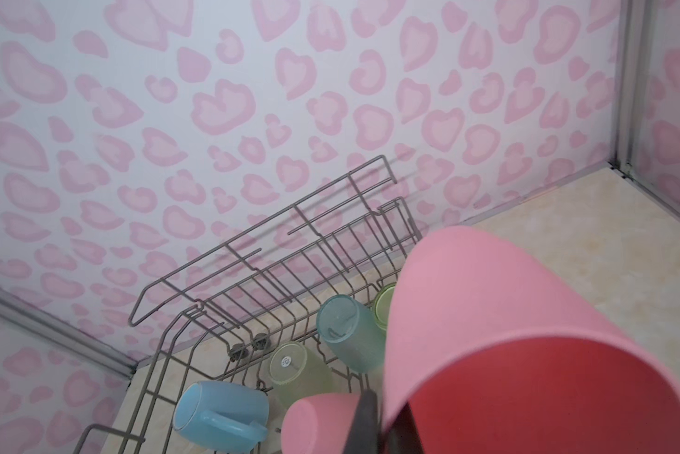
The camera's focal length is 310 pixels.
I want to know how far the light-blue mug is from the camera. Tell me briefly.

It's about 16.2 inches away.

length the light-blue mug please
Tell me briefly.

Around 4.8 inches long.

